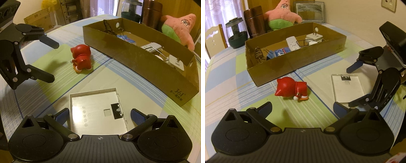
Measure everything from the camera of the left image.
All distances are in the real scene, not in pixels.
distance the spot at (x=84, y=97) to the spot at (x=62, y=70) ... 0.099 meters
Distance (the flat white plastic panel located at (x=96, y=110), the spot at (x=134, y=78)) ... 0.108 meters
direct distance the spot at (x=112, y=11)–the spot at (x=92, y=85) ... 1.642 meters
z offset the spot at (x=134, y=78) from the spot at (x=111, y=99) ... 0.029 meters
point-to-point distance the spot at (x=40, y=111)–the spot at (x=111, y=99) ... 0.139 meters
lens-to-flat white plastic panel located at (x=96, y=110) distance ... 0.156 meters
